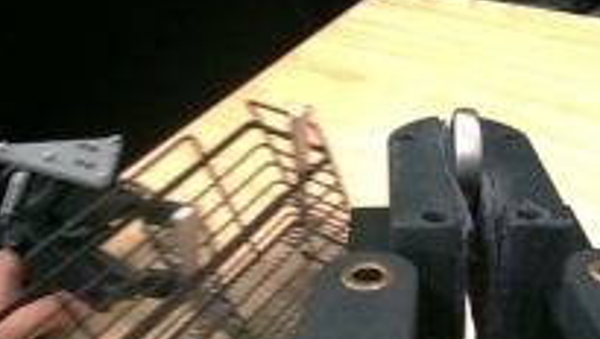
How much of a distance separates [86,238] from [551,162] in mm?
347

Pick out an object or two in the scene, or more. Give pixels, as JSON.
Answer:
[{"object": "rack", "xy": [223, 200]}]

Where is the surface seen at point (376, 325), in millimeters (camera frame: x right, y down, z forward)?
(7, 15, 61)

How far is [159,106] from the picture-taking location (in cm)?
150.6

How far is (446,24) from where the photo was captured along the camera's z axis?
687 mm

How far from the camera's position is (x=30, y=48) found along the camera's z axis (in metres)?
1.30

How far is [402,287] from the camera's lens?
0.218 feet

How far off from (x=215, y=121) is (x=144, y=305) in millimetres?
236

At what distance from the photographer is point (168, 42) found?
1459 millimetres

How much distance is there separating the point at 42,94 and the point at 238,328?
1042 millimetres

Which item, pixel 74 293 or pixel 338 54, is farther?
pixel 338 54

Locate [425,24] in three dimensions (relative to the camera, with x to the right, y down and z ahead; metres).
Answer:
(0.143, -0.163, 0.697)

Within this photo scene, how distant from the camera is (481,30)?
65.3 cm

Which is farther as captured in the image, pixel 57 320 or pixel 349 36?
pixel 349 36

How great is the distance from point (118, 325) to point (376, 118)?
277 millimetres

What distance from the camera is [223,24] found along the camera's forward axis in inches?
60.04

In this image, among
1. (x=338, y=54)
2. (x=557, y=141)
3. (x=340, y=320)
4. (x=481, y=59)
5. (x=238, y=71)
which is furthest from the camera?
(x=238, y=71)

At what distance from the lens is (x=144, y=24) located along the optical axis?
141.4 centimetres
